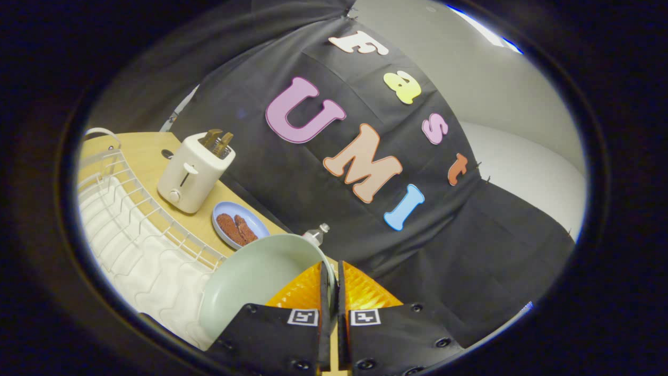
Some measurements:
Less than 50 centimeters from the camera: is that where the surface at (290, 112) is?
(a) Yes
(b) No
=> b
